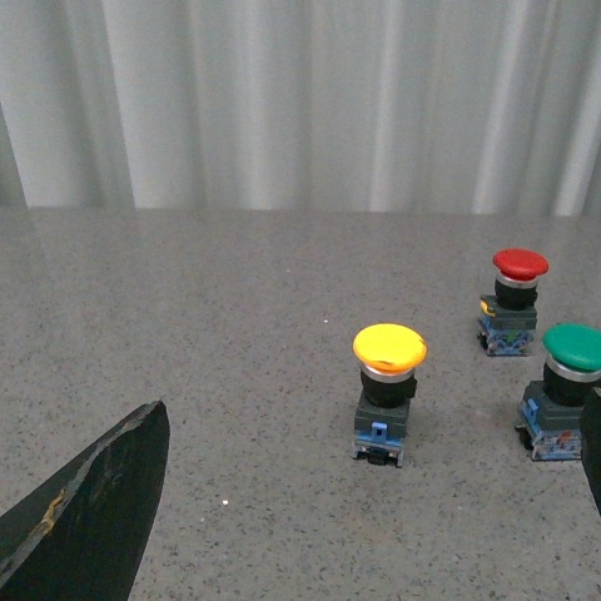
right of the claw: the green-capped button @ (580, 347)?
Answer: yep
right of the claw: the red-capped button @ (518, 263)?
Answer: yep
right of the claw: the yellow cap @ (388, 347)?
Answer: yep
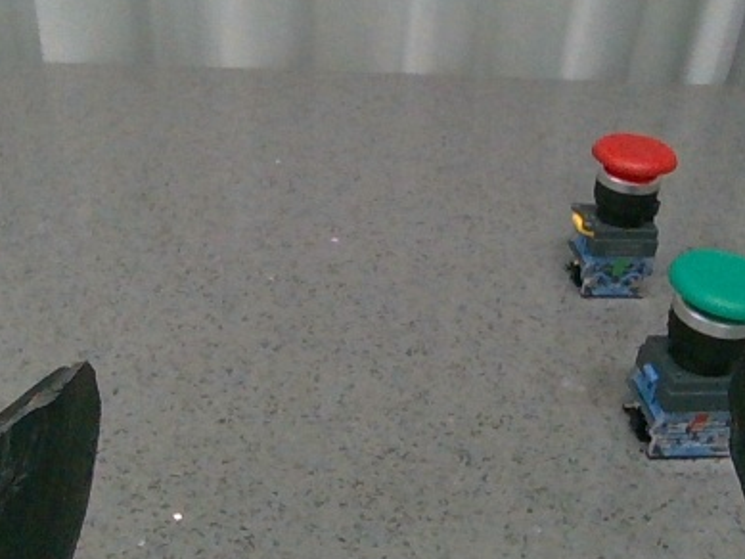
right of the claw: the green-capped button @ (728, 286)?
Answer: yep
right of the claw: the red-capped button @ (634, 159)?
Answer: yep
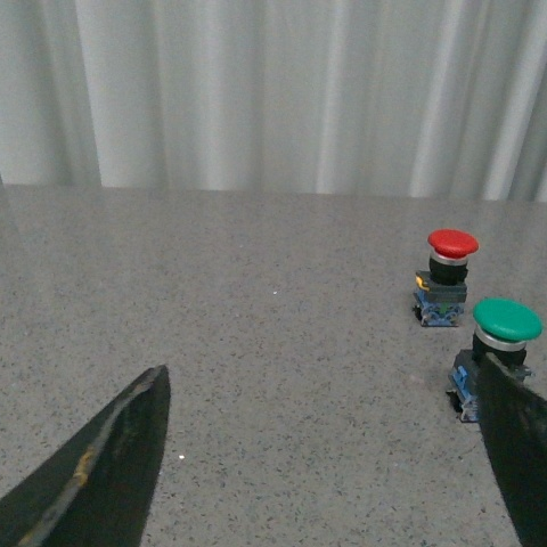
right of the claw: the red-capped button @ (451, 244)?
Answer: yep
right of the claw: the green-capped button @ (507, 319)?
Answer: yep
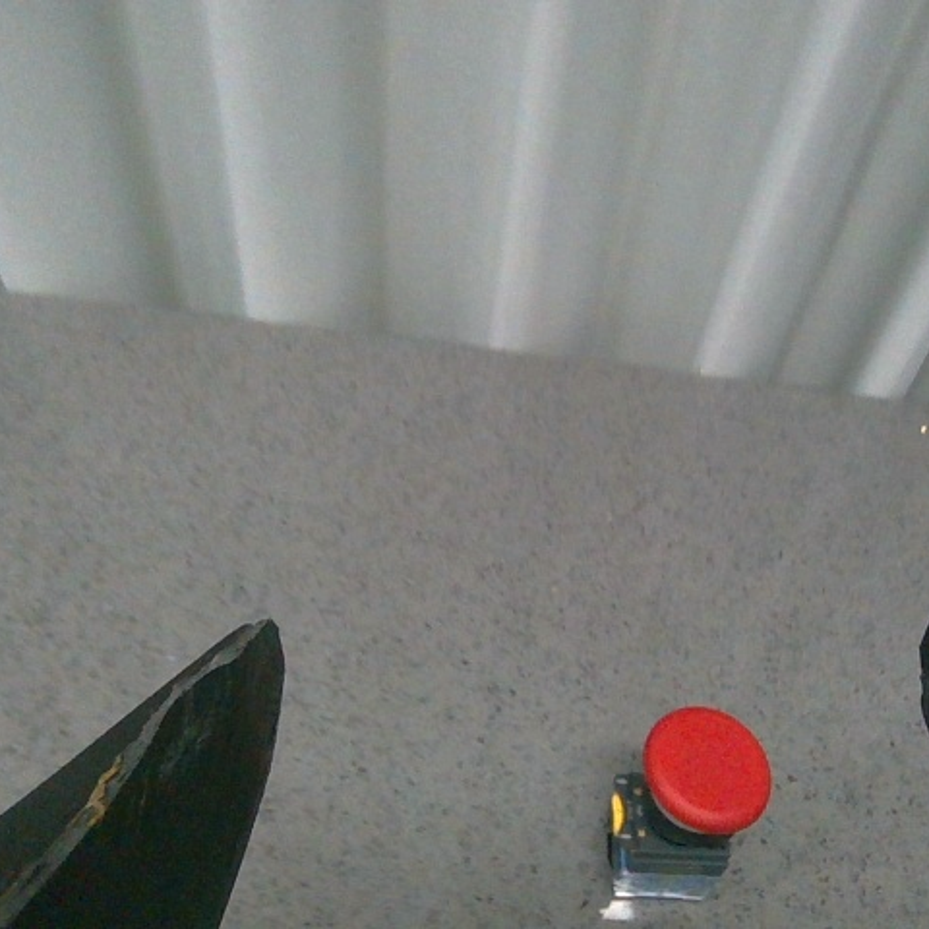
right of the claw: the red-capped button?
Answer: yep
